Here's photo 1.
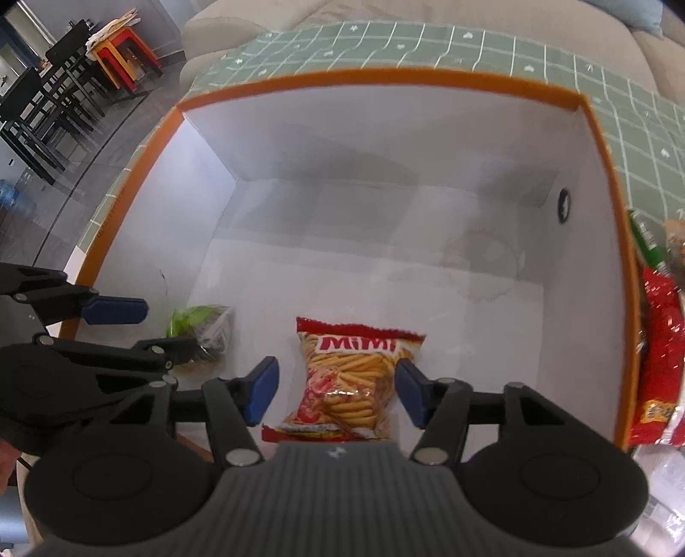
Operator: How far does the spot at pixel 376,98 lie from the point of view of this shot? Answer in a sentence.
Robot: The camera is separated from the spot at pixel 376,98 by 0.173m.
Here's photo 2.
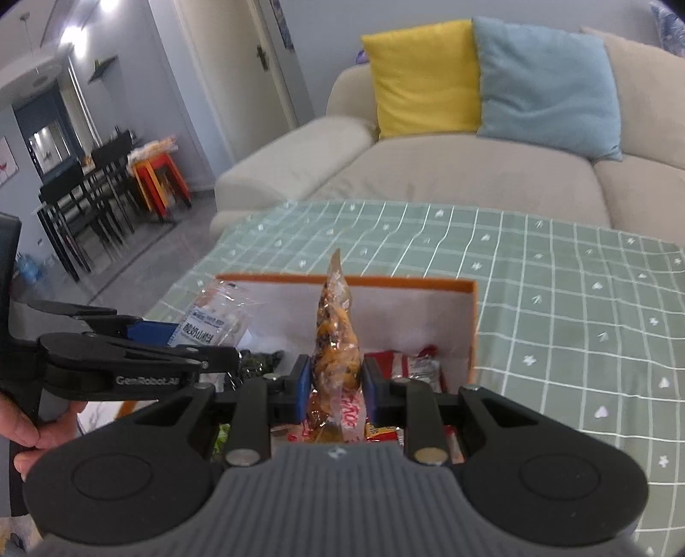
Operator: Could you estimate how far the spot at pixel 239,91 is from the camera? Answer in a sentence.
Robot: From the viewpoint of this photo, the spot at pixel 239,91 is 2.163m away.
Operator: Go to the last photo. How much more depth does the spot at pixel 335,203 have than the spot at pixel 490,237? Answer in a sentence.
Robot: With the spot at pixel 490,237 set to zero depth, the spot at pixel 335,203 sits at 0.225m.
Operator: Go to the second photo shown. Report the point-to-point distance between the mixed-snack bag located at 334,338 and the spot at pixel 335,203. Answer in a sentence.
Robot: The real-world distance between the mixed-snack bag located at 334,338 and the spot at pixel 335,203 is approximately 0.608m.
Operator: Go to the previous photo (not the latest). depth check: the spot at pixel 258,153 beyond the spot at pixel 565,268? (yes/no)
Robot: Yes
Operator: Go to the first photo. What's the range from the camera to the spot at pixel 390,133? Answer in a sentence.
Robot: The spot at pixel 390,133 sits 0.199m from the camera.
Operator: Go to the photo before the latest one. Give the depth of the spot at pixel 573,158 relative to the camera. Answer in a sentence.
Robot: The spot at pixel 573,158 is at a depth of 0.139m.
